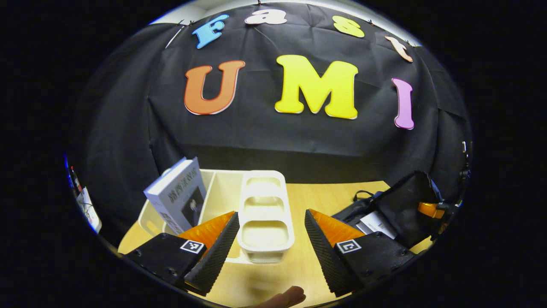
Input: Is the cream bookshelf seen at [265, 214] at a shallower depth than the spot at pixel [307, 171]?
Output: yes
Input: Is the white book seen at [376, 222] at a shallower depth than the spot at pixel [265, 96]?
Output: yes
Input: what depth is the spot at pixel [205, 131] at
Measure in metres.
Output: 0.551
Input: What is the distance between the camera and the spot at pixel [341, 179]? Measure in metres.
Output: 0.599
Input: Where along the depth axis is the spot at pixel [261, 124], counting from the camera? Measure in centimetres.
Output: 53.7
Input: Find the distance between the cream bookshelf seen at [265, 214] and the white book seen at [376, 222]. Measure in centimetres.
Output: 35.6
